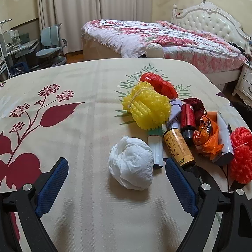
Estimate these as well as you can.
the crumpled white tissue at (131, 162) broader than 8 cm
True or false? false
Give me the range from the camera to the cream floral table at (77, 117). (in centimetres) 21 cm
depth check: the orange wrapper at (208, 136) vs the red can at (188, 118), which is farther the red can
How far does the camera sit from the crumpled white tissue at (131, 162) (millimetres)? 120 mm
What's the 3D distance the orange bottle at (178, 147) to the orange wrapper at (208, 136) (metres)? 0.04 m
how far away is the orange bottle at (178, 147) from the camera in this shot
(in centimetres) 14 cm
